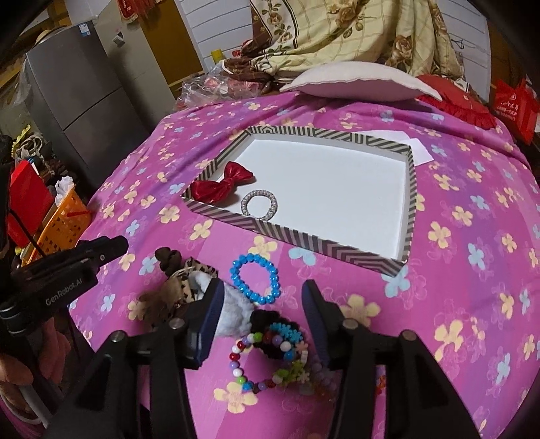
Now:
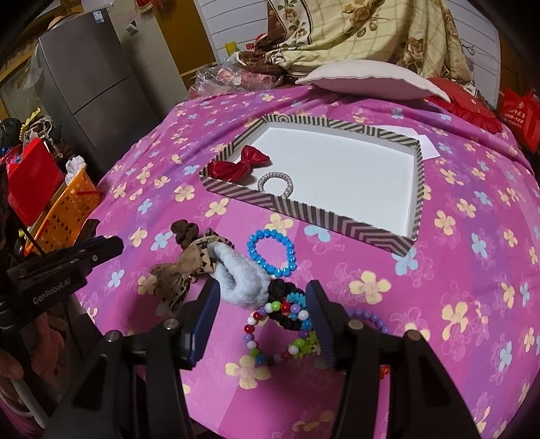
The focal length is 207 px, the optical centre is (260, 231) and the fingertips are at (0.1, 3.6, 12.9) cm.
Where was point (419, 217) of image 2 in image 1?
[410, 234]
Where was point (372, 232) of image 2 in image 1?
[359, 255]
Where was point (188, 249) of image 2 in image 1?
[170, 279]
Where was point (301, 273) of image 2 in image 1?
[285, 299]
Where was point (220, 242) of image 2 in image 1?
[201, 272]
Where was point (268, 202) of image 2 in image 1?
[250, 225]
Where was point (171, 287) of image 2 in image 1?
[159, 313]
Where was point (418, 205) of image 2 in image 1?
[410, 221]
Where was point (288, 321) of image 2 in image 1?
[271, 351]
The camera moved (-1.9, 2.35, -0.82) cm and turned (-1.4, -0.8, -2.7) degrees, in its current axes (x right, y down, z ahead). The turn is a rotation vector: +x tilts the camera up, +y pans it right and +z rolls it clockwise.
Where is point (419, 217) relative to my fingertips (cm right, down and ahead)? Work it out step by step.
Same point in image 1: (410, 234)
Lens distortion: too large to triangulate
Depth by eye ≈ 18.4 cm
Right of the camera ≈ 18.1 cm
Down from the camera ≈ -1.6 cm
From the fingertips = (right, down, depth) − fingertips = (18.1, -1.6, 18.4) − (0.1, 3.6, 12.9) = (18.0, -5.2, 5.5) cm
Would closing now pinch that exact spot? no
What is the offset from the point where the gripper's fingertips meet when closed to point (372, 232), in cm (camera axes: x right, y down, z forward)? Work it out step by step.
Same point in image 1: (359, 255)
Lens distortion: too large to triangulate
Depth by eye ≈ 20.1 cm
Right of the camera ≈ 12.1 cm
Down from the camera ≈ 0.1 cm
From the fingertips = (right, down, depth) − fingertips = (12.1, 0.1, 20.1) − (0.1, 3.6, 12.9) = (12.0, -3.5, 7.2) cm
Would closing now pinch that exact spot? no
